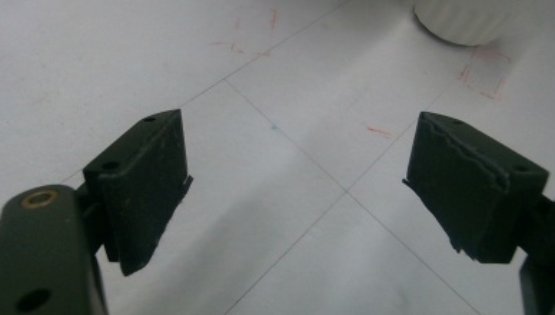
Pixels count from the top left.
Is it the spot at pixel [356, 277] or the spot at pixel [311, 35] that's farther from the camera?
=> The spot at pixel [311, 35].
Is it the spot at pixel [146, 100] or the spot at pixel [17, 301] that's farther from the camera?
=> The spot at pixel [146, 100].
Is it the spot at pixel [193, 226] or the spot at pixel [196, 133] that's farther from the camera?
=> The spot at pixel [196, 133].
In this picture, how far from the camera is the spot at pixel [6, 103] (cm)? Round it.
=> 16cm.
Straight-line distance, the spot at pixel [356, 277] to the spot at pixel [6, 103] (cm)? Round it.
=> 19cm.
